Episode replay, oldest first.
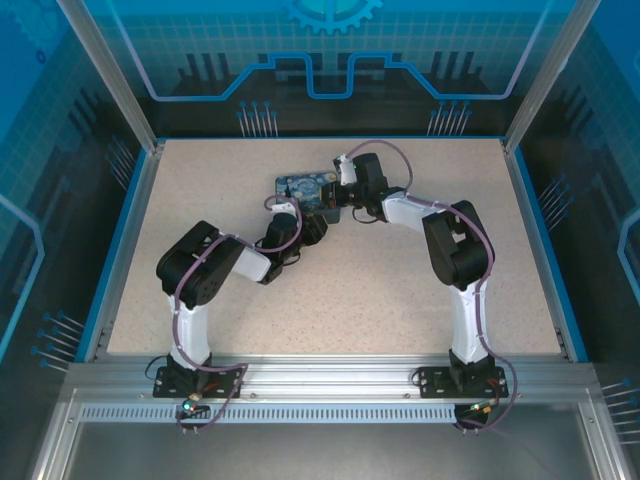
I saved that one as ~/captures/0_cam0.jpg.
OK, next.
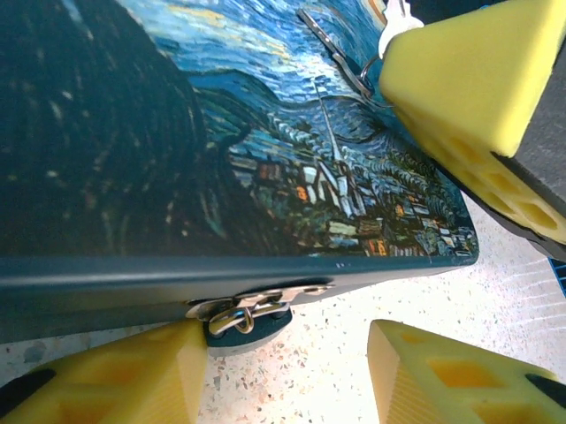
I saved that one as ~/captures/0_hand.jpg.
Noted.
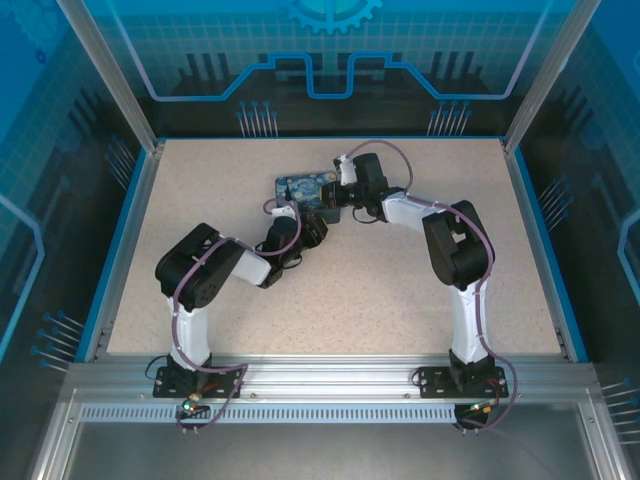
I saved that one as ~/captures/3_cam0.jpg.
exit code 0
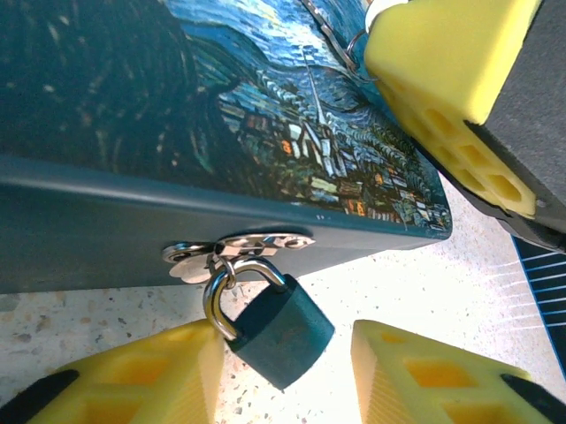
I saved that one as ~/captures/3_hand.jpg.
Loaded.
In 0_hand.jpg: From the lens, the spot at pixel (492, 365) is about 66 mm away.
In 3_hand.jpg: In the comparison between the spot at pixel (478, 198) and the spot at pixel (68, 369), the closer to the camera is the spot at pixel (68, 369).
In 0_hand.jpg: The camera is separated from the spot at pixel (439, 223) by 98 mm.
